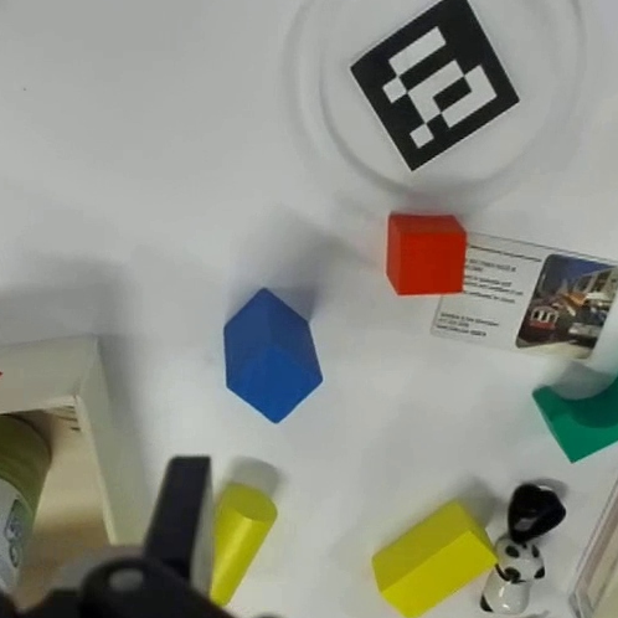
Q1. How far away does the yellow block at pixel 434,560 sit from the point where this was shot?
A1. 48 centimetres

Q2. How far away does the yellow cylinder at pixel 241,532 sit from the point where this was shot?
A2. 47 centimetres

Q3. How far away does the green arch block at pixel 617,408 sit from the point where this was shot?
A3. 45 centimetres

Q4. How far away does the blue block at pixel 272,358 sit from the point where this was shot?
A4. 38 centimetres

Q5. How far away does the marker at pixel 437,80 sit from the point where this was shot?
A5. 39 centimetres

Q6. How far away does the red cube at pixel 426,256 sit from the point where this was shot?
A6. 40 centimetres

